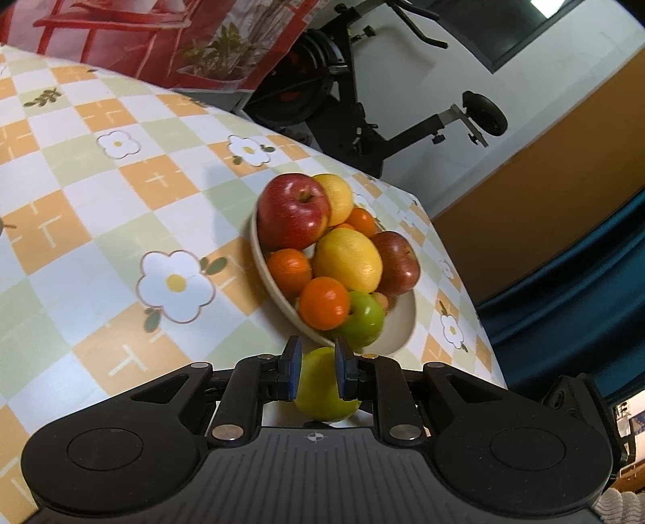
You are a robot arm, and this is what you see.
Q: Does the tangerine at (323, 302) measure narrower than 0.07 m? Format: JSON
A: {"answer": true}
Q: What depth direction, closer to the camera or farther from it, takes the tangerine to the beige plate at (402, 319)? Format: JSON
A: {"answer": "farther"}
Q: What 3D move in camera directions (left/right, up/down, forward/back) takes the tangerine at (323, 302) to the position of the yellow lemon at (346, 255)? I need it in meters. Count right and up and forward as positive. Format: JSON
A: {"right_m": 0.019, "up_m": 0.033, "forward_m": 0.041}
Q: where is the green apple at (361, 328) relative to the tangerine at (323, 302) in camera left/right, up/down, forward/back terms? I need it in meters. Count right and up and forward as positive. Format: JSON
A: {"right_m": 0.029, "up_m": -0.021, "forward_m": 0.023}
